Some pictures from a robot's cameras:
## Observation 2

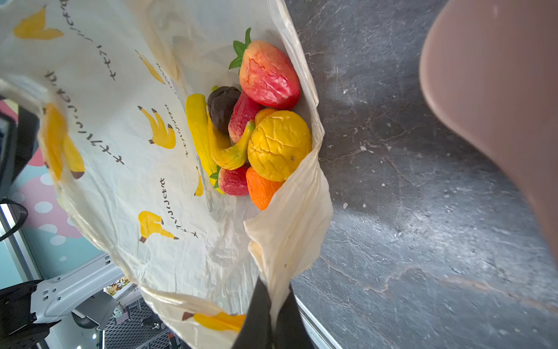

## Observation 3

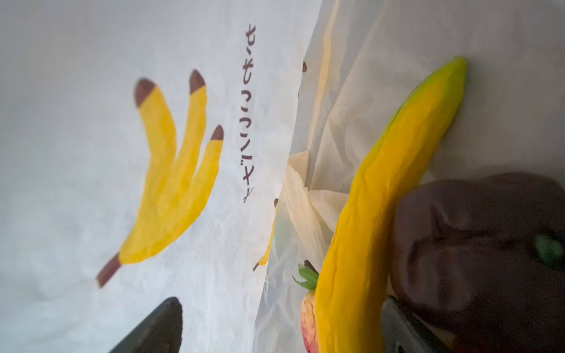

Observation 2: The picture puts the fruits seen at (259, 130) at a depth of 0.192 meters.
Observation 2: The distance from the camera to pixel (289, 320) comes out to 0.069 meters.
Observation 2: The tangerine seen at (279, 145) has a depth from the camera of 0.184 meters.
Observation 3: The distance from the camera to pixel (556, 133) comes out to 0.089 meters.
